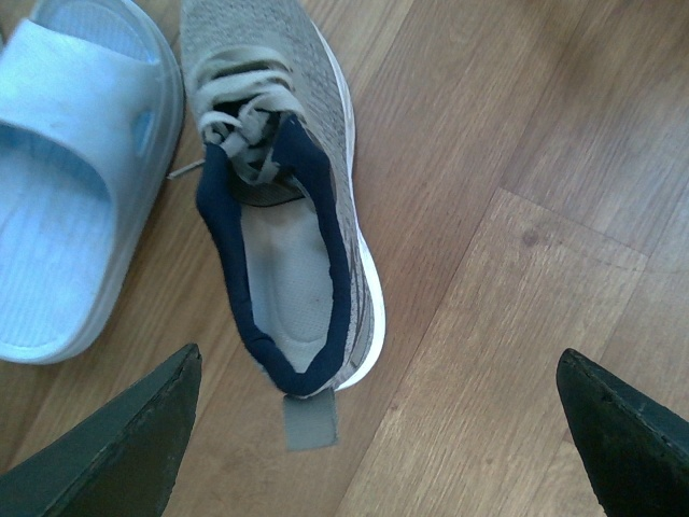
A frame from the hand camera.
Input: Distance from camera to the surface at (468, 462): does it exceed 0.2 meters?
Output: yes
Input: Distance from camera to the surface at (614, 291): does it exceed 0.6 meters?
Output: no
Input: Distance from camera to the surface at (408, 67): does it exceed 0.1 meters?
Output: yes
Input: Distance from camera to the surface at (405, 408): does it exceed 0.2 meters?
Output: yes
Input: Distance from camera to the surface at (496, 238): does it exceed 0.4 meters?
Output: no
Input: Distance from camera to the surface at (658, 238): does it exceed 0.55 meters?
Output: no
